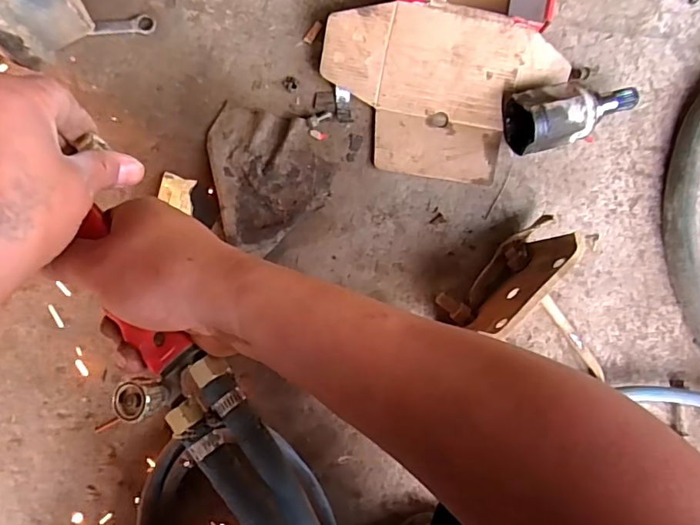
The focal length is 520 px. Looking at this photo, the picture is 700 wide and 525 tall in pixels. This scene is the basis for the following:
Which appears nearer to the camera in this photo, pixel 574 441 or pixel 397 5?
pixel 574 441

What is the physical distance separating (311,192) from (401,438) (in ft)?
1.39

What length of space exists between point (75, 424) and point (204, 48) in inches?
17.80

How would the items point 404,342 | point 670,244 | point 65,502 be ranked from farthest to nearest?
point 670,244 → point 65,502 → point 404,342

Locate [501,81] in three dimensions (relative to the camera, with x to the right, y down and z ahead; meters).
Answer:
(0.184, -0.219, 0.627)

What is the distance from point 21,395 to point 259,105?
1.374ft

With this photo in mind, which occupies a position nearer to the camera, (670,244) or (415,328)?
(415,328)

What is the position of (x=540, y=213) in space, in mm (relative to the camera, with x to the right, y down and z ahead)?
(239, -61, 651)

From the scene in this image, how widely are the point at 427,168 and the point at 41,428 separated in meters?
0.52

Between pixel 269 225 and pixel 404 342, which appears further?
pixel 269 225

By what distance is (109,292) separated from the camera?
0.862 feet

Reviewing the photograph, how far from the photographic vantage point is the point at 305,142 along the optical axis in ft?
2.04

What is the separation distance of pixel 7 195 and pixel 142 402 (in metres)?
0.12

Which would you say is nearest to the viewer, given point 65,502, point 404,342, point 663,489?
point 663,489

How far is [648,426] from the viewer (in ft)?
0.68

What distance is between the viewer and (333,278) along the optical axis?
618 mm

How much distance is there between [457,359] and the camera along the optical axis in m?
0.23

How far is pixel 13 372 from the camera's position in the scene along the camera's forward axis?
563mm

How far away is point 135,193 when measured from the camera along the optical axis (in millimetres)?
594

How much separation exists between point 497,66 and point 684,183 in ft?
0.90

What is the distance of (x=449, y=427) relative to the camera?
0.22 meters

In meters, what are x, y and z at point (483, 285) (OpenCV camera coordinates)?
(0.161, 0.028, 0.621)

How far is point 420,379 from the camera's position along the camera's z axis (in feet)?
0.76
